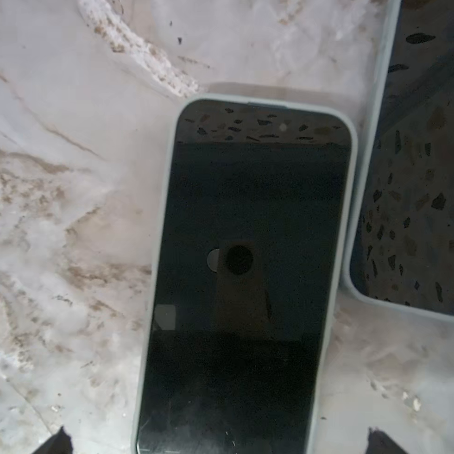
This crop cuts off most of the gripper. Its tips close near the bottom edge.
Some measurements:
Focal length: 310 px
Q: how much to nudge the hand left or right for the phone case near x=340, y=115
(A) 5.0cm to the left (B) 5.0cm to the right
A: (B)
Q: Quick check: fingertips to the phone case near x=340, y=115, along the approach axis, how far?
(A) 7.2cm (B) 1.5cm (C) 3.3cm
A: (A)
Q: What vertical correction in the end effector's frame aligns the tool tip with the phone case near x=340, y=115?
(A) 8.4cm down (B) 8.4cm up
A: (B)
